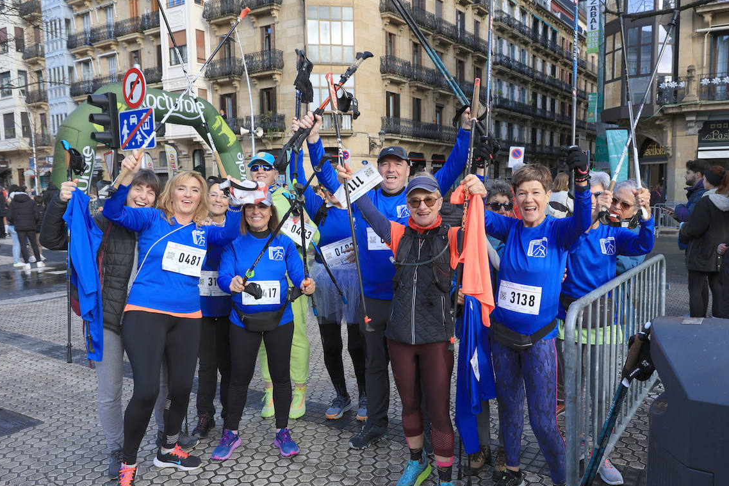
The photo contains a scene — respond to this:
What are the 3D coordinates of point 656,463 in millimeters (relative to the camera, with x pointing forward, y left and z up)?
(1910, -1002, -757)

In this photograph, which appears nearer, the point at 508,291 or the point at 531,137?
the point at 508,291

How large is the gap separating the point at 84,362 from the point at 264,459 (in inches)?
146

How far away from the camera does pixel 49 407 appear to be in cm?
542

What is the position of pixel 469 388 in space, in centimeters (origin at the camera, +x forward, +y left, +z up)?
(365, -68, -95)

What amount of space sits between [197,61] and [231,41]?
98.5 inches

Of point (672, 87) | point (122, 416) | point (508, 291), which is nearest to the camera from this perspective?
point (508, 291)

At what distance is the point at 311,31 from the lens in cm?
3222

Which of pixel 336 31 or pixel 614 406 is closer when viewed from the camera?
pixel 614 406

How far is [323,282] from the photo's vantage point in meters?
5.20

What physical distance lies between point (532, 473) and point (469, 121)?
97.2 inches

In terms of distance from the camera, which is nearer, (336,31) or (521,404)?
(521,404)

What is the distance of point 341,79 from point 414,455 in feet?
8.92

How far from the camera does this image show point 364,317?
3.98 m

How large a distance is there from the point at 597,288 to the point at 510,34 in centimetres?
4790

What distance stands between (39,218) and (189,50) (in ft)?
72.0

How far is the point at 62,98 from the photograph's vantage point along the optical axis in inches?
1756

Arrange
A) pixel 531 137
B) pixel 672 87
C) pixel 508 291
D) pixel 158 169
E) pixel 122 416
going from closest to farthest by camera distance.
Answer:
1. pixel 508 291
2. pixel 122 416
3. pixel 672 87
4. pixel 158 169
5. pixel 531 137

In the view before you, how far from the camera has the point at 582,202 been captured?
3.14 m

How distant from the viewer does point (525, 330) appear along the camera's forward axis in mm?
3343

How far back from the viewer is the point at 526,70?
50383 mm

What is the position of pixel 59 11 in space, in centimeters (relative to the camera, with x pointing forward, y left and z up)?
(4359, 2292, 1746)

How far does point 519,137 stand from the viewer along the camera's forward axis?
50.6m
